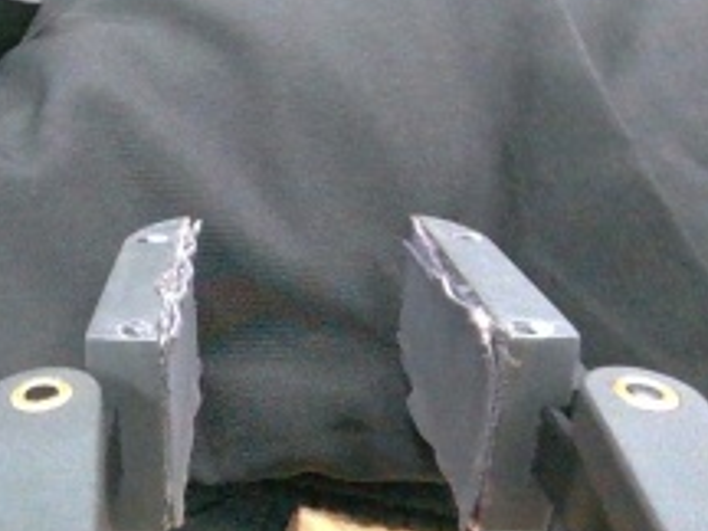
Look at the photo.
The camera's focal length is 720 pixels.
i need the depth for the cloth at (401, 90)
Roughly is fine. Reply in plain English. I'd say 118 millimetres.
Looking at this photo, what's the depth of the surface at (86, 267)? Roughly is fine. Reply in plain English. Roughly 106 millimetres.
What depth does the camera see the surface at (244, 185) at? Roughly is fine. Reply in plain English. Roughly 109 millimetres from the viewpoint.
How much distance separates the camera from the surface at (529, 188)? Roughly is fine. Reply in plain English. That's 121 millimetres.
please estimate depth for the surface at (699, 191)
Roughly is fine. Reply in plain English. The depth is 120 millimetres.
